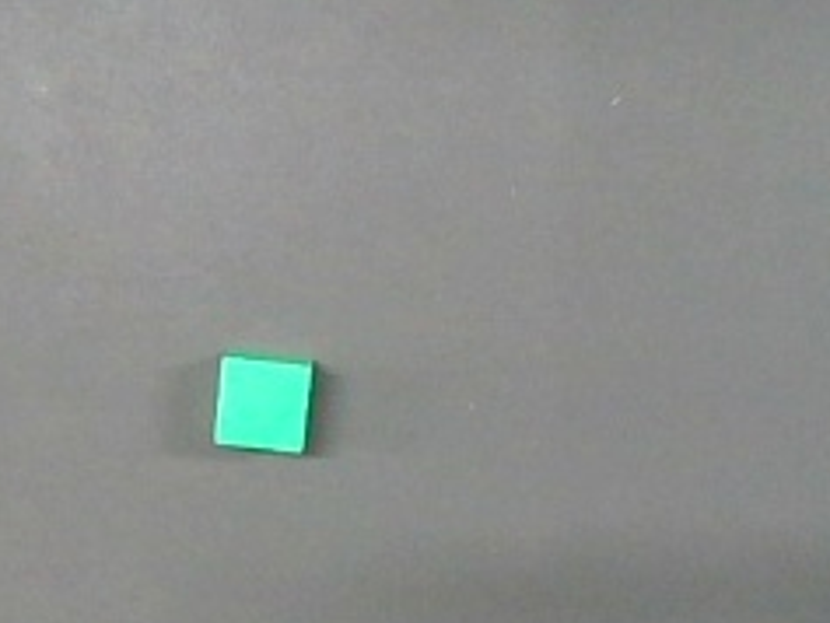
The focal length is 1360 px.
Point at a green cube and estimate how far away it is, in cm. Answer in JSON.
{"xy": [257, 386], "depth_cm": 54.2}
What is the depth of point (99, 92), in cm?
54.8
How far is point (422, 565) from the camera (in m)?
0.58
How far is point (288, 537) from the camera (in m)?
0.58
